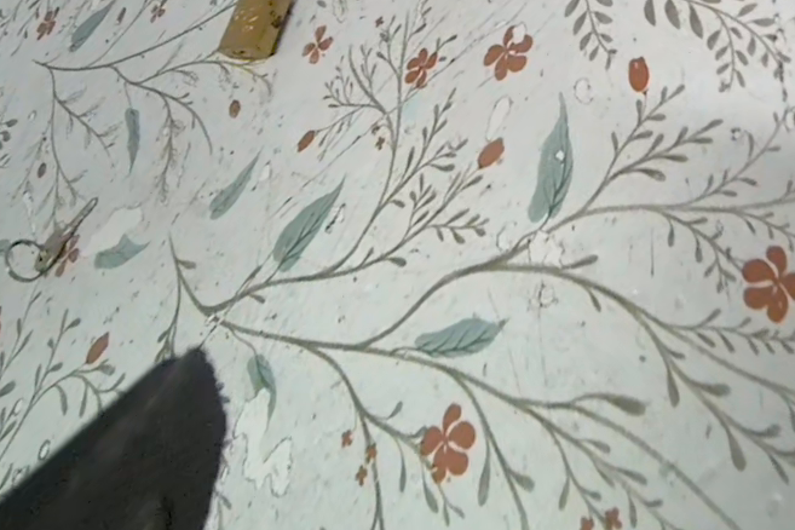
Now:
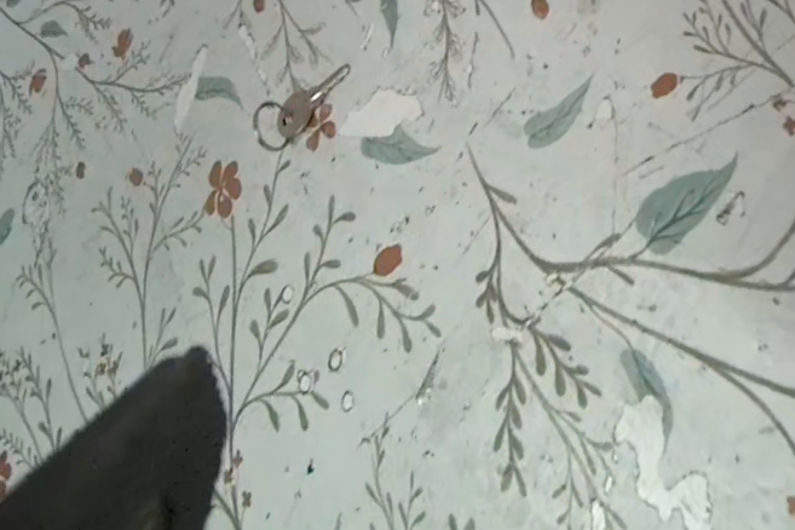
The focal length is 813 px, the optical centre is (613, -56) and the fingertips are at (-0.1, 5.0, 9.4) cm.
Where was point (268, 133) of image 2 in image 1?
[27, 272]
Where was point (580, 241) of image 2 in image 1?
[233, 281]
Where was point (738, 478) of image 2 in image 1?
[313, 431]
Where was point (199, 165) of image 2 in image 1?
out of view
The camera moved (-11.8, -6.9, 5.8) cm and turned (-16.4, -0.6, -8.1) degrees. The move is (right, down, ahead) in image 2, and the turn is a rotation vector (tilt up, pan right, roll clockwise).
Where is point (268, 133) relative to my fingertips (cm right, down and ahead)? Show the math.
In image 1: (27, 272)
Lens distortion: small
Corrected for the turn = (27, 272) rotated by (16.4, 0.6, 8.1) degrees = (50, -55)
Shift in x = 50 - 268 = -218 px
Pixels from centre = 50 - 613 = -563 px
Depth = (focal length * move right - pixels from centre * move ahead) / shift = (813 * (-11.8) - (-563) * 5.8) / (-218) = (-9593.4 - (-3265.4)) / (-218) = -6328 / (-218) = 29.0 cm
Right of the camera ≈ -12.3 cm
Down from the camera ≈ 6.3 cm
From the fingertips = (right, down, depth) - fingertips = (-12.3, 6.3, 29.0) - (-0.1, 5.0, 9.4) = (-12.2, 1.3, 19.6) cm
Would closing now pinch that exact spot? no
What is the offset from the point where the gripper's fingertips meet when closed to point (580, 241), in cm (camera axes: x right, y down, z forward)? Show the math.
In image 1: (233, 281)
Lens distortion: small
Corrected for the turn = (233, 281) rotated by (16.4, 0.6, 8.1) degrees = (242, -20)
Shift in x = 242 - 580 = -338 px
Pixels from centre = 242 - 613 = -371 px
Depth = (focal length * move right - pixels from centre * move ahead) / shift = (813 * (-11.8) - (-371) * 5.8) / (-338) = (-9593.4 - (-2151.8)) / (-338) = -7441.6 / (-338) = 22.0 cm
Right of the camera ≈ -0.9 cm
Down from the camera ≈ 7.5 cm
From the fingertips = (right, down, depth) - fingertips = (-0.9, 7.5, 22.0) - (-0.1, 5.0, 9.4) = (-0.8, 2.5, 12.6) cm
Would closing now pinch that exact spot? no
